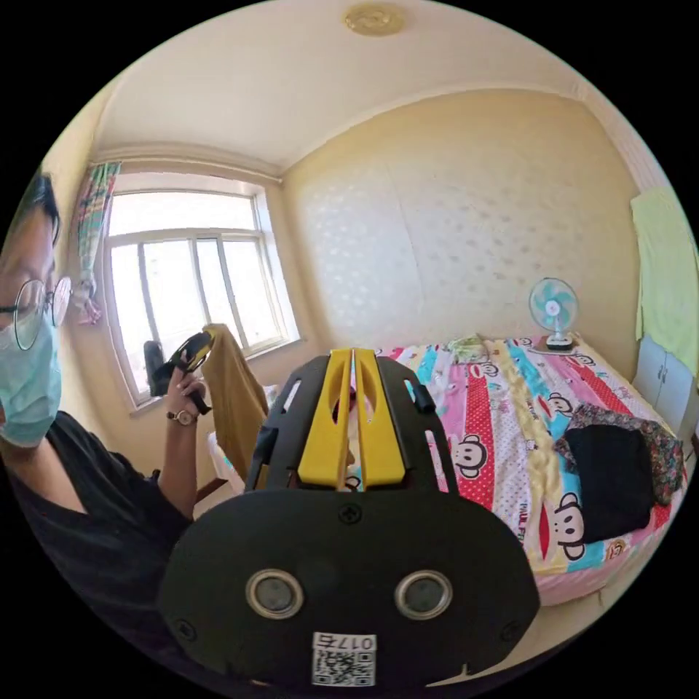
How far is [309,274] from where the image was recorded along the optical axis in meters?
2.028

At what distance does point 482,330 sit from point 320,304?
60.28 inches

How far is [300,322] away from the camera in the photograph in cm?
204.5

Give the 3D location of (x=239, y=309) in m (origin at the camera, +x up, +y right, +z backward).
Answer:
(0.441, -1.032, -1.711)

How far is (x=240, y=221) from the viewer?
167.7cm

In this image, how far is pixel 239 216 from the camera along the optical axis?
1662 mm

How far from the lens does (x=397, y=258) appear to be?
4.963ft

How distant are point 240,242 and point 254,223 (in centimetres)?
30.5

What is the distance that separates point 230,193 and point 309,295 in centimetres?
145.2

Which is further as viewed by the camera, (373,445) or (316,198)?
(316,198)

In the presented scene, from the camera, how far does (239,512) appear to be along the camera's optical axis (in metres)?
0.042

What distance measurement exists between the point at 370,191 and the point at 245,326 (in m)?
1.637

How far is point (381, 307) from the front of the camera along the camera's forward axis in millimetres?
1735

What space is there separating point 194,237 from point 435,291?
208.8 centimetres

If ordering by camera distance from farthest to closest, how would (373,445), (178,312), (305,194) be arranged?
(305,194)
(178,312)
(373,445)

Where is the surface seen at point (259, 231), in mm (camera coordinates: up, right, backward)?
(1309, -955, -1799)

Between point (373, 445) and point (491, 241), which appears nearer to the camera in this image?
point (373, 445)

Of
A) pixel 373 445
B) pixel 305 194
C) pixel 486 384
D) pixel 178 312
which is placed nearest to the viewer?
pixel 373 445

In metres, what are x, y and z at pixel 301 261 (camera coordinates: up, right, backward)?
(1.012, -0.519, -2.019)

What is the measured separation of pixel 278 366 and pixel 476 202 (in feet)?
6.792

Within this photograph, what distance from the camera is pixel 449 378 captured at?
1.010 metres

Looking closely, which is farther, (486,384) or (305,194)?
(305,194)

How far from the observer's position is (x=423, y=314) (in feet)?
5.104
